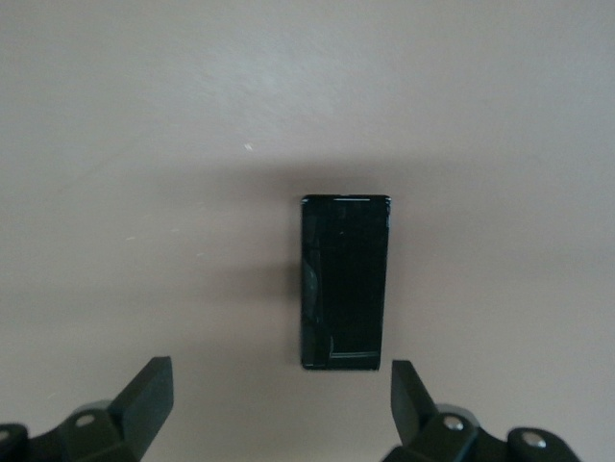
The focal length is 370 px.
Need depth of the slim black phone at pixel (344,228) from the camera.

The slim black phone at pixel (344,228) sits about 11.4 inches away.

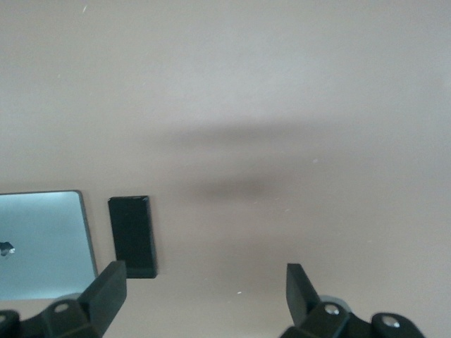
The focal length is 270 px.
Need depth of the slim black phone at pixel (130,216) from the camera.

The slim black phone at pixel (130,216) sits about 19.0 inches away.

